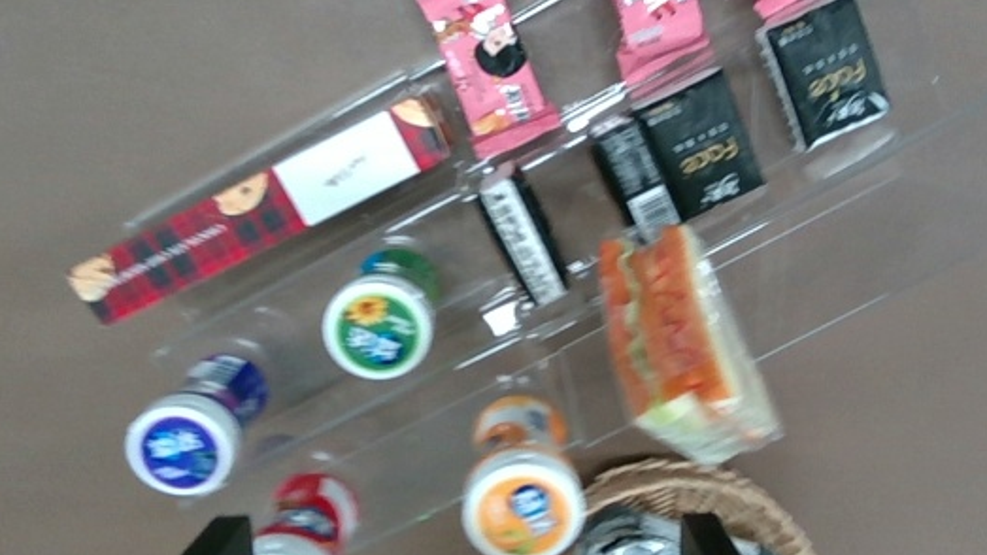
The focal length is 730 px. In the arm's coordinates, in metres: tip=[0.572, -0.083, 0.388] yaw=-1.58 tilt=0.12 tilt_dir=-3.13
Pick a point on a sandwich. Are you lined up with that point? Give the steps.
Sandwich: pixel (682, 344)
Spot straight below the gripper: (502, 252)
Gap right in the picture ≈ 0.082 m
Gap up in the picture ≈ -0.024 m
Picture right, in the arm's axes = (cos(yaw), sin(yaw)) = (cos(-1.58), sin(-1.58)) = (-0.009, -1.000)
Picture up, in the arm's axes = (-sin(yaw), cos(yaw)) = (1.000, -0.009)
Move = gap right × picture right + gap up × picture up = 0.082 × (-0.009, -1.000) + (-0.024) × (1.000, -0.009) = (-0.025, -0.082) m
Goal = tip + move = (0.572, -0.083) + (-0.025, -0.082) = (0.547, -0.165) m
Length of the move = √((-0.025)² + (-0.082)²) = 0.086 m
Lined up (within 0.02 m)? 0.086 ≥ 0.02, so no
